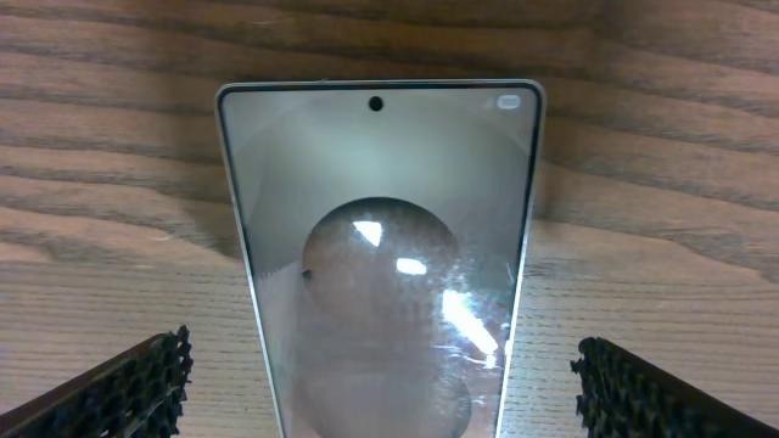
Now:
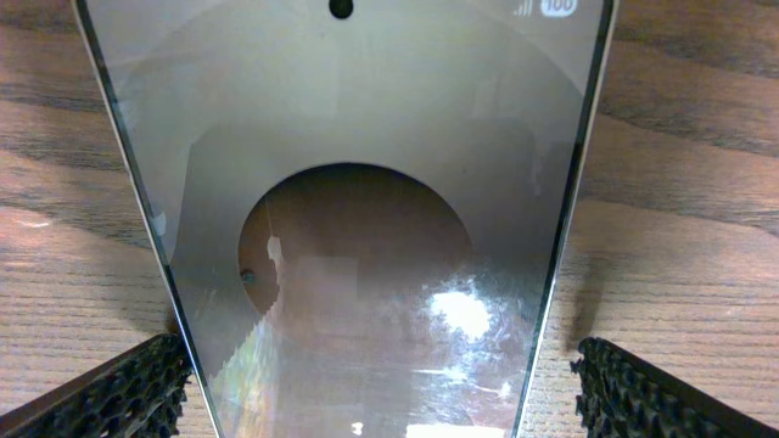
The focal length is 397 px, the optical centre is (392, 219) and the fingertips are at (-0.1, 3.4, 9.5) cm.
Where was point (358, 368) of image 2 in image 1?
[382, 344]
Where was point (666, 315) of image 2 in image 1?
[613, 307]
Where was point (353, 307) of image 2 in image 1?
[379, 297]
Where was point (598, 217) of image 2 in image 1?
[553, 233]
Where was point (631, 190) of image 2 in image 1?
[574, 214]
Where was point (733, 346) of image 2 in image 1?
[669, 332]
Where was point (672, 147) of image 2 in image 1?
[601, 185]
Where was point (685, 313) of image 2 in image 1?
[628, 306]
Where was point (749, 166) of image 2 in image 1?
[657, 196]
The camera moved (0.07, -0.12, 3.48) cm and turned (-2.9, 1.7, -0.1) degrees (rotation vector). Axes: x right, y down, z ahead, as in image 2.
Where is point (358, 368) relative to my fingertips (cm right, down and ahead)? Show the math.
Match in image 1: (382, 344)
Lens distortion: small
With the camera's turn undone = (382, 344) rotated by (2.9, -1.7, 0.1) degrees = (370, 322)
Disparity in y = 322 - 368 = -46 px
Pixels from centre = 322 - 219 = 103 px
Depth = (focal length * move down - pixels from centre * move ahead) / disparity = (397 * (-0.12) - 103 * 3.48) / (-46) = (-47.64 - 358.44) / (-46) = -406.08 / (-46) = 8.8 cm
Right of the camera = (x - centre x) * depth / focal length = (358 - 392) * 8.8 / 397 = -0.8 cm
Down from the camera = (y - centre y) * depth / focal length = (368 - 219) * 8.8 / 397 = 3.3 cm
From the fingertips = (right, down, depth) - fingertips = (-0.8, 3.3, 8.8) - (-0.1, 3.4, 9.5) = (-0.7, -0.1, -0.7) cm
Between the fingers? yes
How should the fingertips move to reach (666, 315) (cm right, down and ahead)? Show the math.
Match in image 1: (613, 307)
Lens distortion: small
With the camera's turn undone = (613, 307) rotated by (2.9, -1.7, 0.1) degrees = (596, 285)
Disparity in x = 596 - 666 = -70 px
Pixels from centre = 596 - 392 = 204 px
Depth = (focal length * move right - pixels from centre * move ahead) / disparity = (397 * 0.07 - 204 * 3.48) / (-70) = (27.79 - 709.92) / (-70) = -682.13 / (-70) = 9.7 cm
Right of the camera = (x - centre x) * depth / focal length = (666 - 392) * 9.7 / 397 = 6.7 cm
Down from the camera = (y - centre y) * depth / focal length = (315 - 219) * 9.7 / 397 = 2.3 cm
From the fingertips = (right, down, depth) - fingertips = (6.7, 2.3, 9.7) - (-0.1, 3.4, 9.5) = (6.8, -1.1, 0.2) cm
Between the fingers? no
